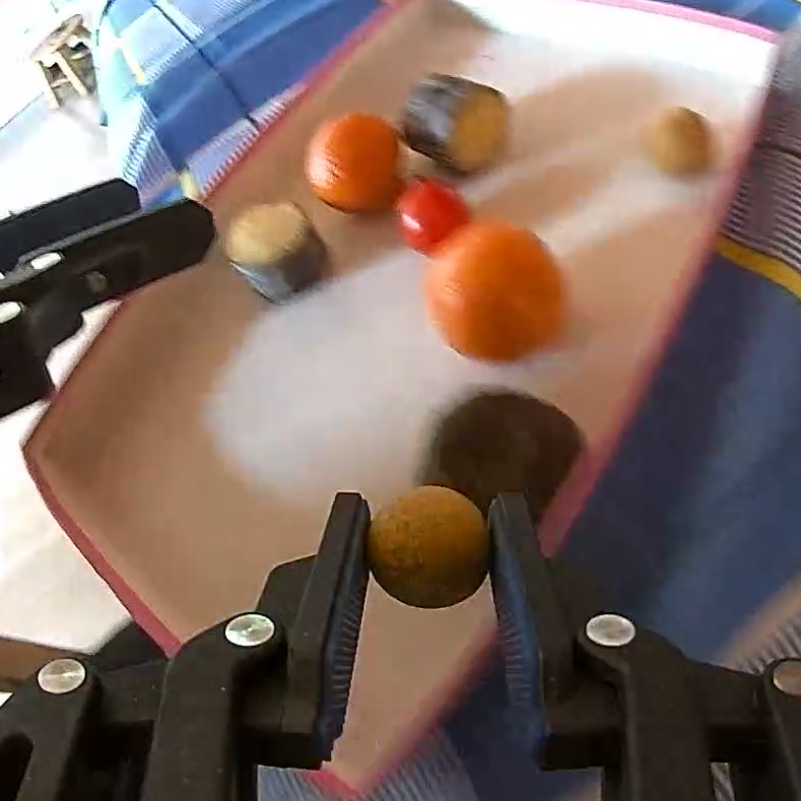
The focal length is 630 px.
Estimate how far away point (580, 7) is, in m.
0.249
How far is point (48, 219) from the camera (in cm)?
17.2
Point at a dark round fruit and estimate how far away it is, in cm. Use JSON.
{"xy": [505, 449], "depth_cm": 15.8}
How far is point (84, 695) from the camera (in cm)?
6.0
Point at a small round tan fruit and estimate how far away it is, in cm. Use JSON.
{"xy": [426, 562], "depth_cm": 10.8}
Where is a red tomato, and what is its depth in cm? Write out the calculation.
Pixel: (434, 212)
Edge pixels: (402, 235), (454, 191)
Size in the image = √((454 - 402)² + (235 - 191)²) = 68 px
True size ≈ 2.4 cm
Distance from the camera = focal length · true size / size in the image = 630 · 2.4 / 68 = 22.2 cm
